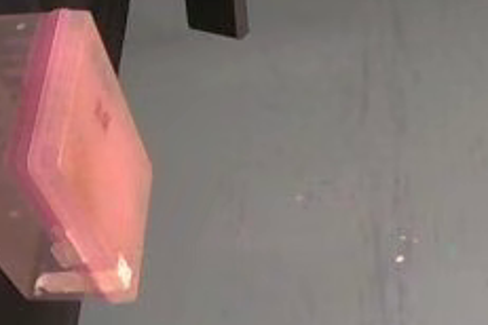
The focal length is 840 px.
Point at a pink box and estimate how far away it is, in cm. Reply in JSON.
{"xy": [39, 159], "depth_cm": 31.2}
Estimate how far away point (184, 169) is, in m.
0.950
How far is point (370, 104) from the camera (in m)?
0.981
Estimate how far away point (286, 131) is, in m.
0.967
